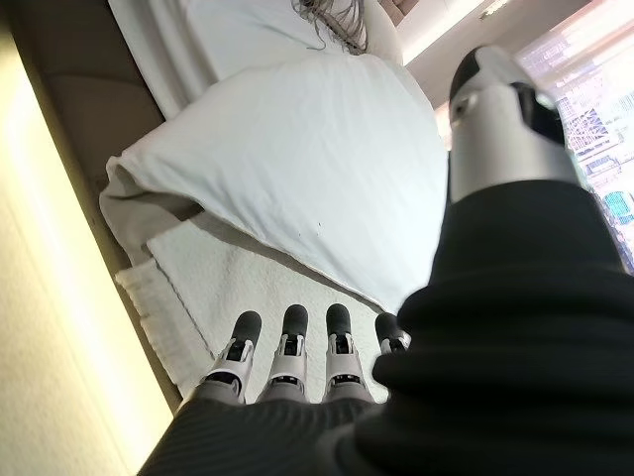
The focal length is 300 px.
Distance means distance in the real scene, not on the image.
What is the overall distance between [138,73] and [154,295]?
43.7cm

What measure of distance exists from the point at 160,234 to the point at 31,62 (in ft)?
1.186

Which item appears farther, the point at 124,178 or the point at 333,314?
the point at 124,178

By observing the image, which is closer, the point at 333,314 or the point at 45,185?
the point at 333,314

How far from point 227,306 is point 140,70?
0.489 m

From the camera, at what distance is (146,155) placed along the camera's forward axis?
40.7cm

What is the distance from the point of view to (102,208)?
450 mm

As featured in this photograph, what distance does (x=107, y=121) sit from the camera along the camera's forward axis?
508 millimetres

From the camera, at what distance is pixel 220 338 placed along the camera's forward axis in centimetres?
40.8

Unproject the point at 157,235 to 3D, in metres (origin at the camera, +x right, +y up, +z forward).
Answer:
(-0.224, 0.012, 0.438)

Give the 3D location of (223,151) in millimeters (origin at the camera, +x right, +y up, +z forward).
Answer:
(-127, 129, 426)

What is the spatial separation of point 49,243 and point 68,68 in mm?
298

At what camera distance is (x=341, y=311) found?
15.7 centimetres

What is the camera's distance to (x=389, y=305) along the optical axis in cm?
47.9

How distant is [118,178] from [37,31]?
321mm

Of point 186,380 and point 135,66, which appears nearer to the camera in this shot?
point 186,380

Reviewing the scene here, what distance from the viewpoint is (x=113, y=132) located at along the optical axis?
50.4 cm

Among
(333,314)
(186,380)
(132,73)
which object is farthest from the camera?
(132,73)

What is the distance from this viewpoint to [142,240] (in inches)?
17.06

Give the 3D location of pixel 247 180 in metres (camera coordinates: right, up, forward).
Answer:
(-0.092, 0.087, 0.421)

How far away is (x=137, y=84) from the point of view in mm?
569

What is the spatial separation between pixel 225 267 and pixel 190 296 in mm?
60

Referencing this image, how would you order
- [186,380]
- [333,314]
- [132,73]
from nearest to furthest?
[333,314] → [186,380] → [132,73]
